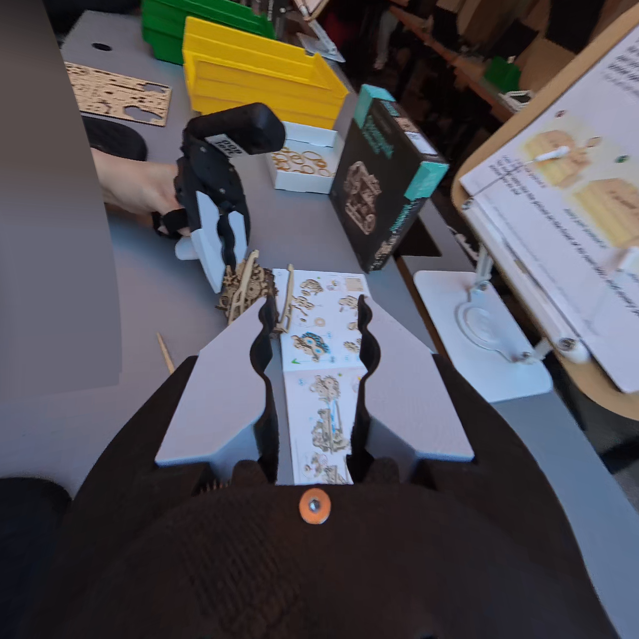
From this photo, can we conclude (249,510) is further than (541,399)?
No

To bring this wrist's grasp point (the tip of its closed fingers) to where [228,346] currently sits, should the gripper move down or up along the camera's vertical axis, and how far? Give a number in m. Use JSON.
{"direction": "down", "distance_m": 0.023}

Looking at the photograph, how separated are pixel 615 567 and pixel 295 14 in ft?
6.599

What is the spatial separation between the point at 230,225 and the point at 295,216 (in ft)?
0.569

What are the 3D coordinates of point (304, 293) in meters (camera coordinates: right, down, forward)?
(-0.021, -0.036, 0.366)

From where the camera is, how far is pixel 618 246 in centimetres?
23.2

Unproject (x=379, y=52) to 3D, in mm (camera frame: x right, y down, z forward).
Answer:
(754, -3348, 3364)

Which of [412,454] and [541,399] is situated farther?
[541,399]

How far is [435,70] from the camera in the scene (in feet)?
6.564

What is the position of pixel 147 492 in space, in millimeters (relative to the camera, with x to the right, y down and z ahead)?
(-36, 36, 56)

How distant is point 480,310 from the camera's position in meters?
0.430

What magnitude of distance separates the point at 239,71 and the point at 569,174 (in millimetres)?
516

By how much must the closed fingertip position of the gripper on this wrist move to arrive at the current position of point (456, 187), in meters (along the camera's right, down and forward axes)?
(0.185, -0.163, 0.207)

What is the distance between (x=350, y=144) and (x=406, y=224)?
0.170 metres

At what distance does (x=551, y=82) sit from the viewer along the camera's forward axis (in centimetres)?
29.3

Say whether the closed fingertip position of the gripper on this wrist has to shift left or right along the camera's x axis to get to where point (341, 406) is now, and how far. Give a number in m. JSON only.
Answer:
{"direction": "right", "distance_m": 0.026}

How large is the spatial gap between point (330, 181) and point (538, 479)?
0.518 metres

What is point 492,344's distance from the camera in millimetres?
403

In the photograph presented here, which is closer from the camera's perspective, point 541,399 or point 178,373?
point 178,373

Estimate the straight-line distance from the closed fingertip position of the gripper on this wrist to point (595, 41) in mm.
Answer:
401

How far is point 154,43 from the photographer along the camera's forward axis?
2.001 feet

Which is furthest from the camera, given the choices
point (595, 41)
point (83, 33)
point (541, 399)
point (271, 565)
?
point (83, 33)

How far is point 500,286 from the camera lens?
62.60 inches

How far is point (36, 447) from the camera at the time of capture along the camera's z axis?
0.691 feet

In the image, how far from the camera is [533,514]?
0.052 metres

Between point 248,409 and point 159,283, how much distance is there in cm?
30.3

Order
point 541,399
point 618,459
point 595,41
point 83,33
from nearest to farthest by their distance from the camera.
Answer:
1. point 595,41
2. point 541,399
3. point 83,33
4. point 618,459
